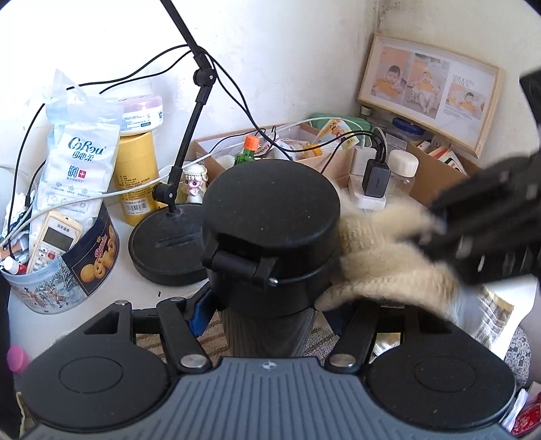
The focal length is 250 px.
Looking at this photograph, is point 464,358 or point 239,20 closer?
point 464,358

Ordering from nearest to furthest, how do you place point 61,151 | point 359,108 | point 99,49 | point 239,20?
point 61,151, point 99,49, point 239,20, point 359,108

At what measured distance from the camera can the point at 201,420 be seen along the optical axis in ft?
0.13

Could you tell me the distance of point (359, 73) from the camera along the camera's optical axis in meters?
0.59

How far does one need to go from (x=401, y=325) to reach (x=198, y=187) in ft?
1.25

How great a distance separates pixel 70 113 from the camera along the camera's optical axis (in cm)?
20.0

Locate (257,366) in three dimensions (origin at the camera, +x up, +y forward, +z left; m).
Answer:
(-0.035, 0.056, 0.003)

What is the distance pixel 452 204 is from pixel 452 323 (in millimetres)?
81

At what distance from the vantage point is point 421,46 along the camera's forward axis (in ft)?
1.40

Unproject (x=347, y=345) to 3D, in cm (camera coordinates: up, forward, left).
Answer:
(-3.5, 6.6, -2.3)

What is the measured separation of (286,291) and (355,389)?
4.7 centimetres

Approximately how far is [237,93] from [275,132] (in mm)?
117

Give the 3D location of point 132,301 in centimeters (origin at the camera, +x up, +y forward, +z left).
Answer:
(-9.9, 28.8, 17.8)

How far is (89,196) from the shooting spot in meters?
0.25

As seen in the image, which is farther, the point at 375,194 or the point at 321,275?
the point at 375,194

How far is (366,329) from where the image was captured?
2.90 inches

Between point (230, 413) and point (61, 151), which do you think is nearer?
point (230, 413)

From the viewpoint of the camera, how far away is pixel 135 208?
0.38m

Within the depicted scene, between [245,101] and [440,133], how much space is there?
451 mm

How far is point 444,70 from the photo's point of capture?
1.334 feet

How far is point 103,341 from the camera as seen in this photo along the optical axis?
58 millimetres

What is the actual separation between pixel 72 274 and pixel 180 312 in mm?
276

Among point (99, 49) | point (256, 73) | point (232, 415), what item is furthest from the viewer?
point (256, 73)
